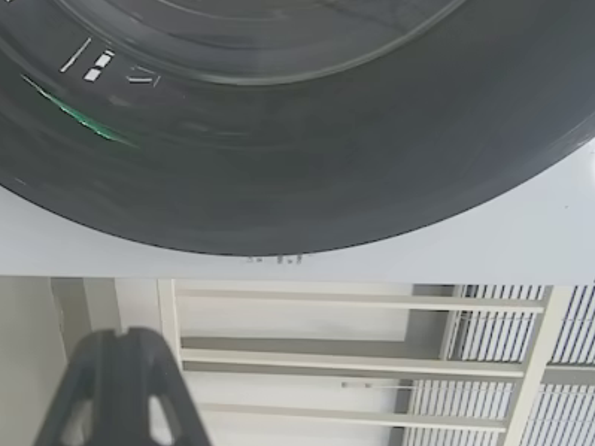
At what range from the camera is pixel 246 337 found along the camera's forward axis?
1671mm

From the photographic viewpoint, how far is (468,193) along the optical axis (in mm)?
397

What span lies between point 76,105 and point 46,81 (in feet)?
0.065

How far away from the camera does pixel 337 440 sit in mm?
1838

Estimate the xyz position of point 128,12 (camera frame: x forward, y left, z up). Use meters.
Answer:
(0.393, 0.092, 0.115)

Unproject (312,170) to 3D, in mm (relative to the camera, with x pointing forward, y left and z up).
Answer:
(392, -7, 26)

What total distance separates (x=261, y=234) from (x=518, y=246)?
0.161 meters

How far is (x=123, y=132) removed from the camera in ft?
1.242

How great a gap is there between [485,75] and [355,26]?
68 mm

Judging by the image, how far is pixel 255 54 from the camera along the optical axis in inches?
15.75

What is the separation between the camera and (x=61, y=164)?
378 mm

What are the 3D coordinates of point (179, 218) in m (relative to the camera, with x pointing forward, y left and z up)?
(0.397, 0.064, 0.001)

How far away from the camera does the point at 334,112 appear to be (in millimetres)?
387

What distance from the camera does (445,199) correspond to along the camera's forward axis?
1.310 ft

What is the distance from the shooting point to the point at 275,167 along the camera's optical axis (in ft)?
1.279

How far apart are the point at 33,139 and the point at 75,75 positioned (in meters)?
0.041

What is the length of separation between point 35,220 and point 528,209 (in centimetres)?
29.5

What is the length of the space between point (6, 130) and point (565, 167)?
305 mm
